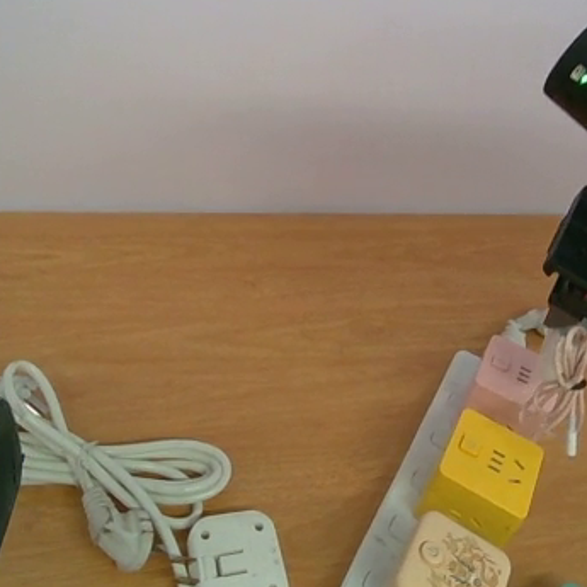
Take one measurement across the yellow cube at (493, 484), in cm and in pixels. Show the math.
Physical size ≈ 5.9 cm
Edge pixels: (441, 460), (530, 502)
Size in the image = √((530 - 441)² + (502 - 460)²) = 98 px
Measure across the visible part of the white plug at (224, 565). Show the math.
Physical size ≈ 5.8 cm
Edge pixels: (189, 570), (282, 559)
Size in the image = √((282 - 189)² + (570 - 559)²) = 94 px
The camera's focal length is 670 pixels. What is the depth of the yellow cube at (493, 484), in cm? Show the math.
Depth = focal length × physical size / size in the image = 670 × 5.9 / 98 = 40.3 cm
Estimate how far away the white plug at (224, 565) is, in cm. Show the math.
Depth = focal length × physical size / size in the image = 670 × 5.8 / 94 = 41.3 cm
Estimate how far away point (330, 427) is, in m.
0.53
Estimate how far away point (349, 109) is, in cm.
68.8
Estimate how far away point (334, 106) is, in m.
0.68
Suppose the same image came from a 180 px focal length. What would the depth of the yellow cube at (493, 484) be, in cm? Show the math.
Depth = focal length × physical size / size in the image = 180 × 5.9 / 98 = 10.8 cm
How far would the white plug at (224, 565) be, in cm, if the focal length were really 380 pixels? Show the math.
Depth = focal length × physical size / size in the image = 380 × 5.8 / 94 = 23.4 cm
